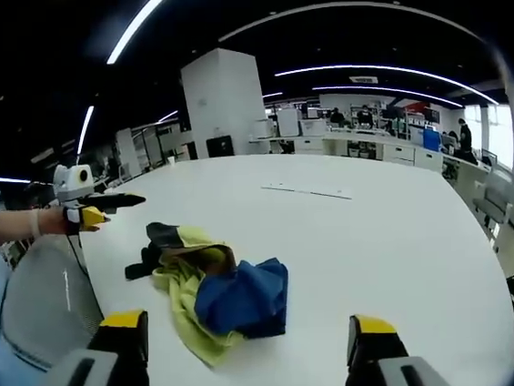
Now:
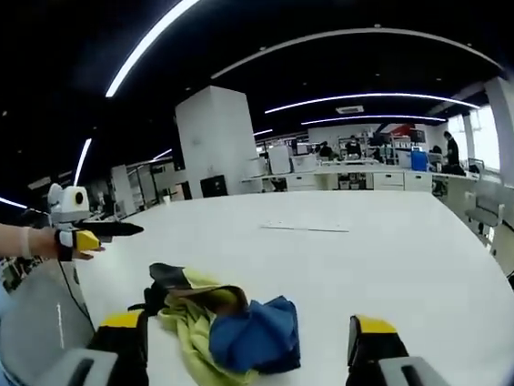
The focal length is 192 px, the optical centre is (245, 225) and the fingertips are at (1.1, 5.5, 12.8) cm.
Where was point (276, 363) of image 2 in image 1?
[258, 326]
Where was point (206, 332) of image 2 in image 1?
[195, 292]
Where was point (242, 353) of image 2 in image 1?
[224, 314]
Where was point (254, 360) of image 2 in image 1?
[236, 321]
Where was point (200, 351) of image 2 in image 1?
[188, 311]
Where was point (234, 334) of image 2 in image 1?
[218, 294]
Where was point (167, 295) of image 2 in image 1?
[161, 254]
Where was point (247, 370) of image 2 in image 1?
[229, 332]
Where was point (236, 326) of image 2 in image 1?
[221, 286]
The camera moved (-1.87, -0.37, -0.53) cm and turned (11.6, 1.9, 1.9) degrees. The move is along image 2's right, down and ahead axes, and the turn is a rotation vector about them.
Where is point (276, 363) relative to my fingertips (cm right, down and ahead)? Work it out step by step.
Match in image 1: (258, 326)
Lens distortion: too large to triangulate
Depth by eye ~ 17.0 cm
Right of the camera ~ 3.4 cm
Down from the camera ~ 15.2 cm
Offset = (right, down, depth) - fingertips = (3.4, 15.2, 17.0) - (1.1, 5.5, 12.8) = (2.3, 9.7, 4.2) cm
Would the fingertips close on that exact spot? no
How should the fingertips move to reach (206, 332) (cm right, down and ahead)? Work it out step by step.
Match in image 1: (195, 292)
Lens distortion: too large to triangulate
Depth by eye ~ 21.3 cm
Right of the camera ~ -4.8 cm
Down from the camera ~ 13.6 cm
Offset = (right, down, depth) - fingertips = (-4.8, 13.6, 21.3) - (1.1, 5.5, 12.8) = (-5.9, 8.1, 8.5) cm
Would the fingertips close on that exact spot? no
